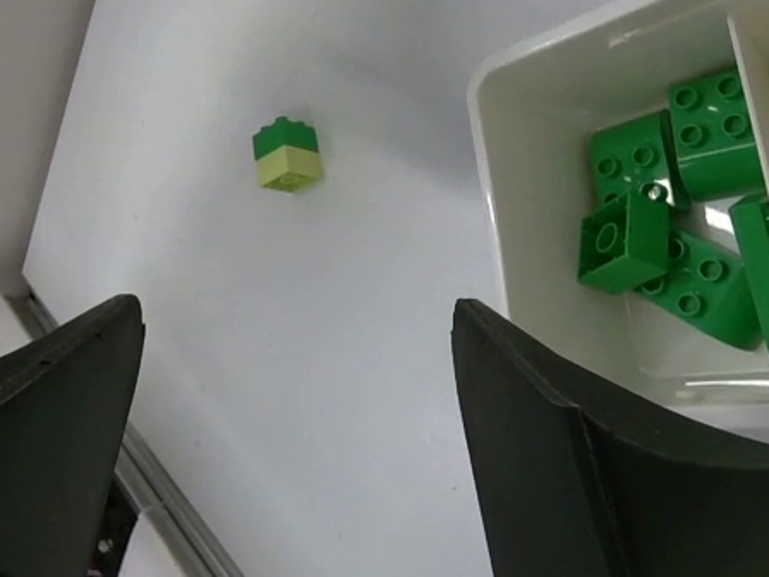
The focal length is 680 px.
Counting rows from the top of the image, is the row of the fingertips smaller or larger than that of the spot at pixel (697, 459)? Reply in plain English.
The row number is smaller for the fingertips.
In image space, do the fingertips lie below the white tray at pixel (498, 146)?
Yes.
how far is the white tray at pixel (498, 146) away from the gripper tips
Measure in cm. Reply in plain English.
Around 15.0 centimetres, I'd say.
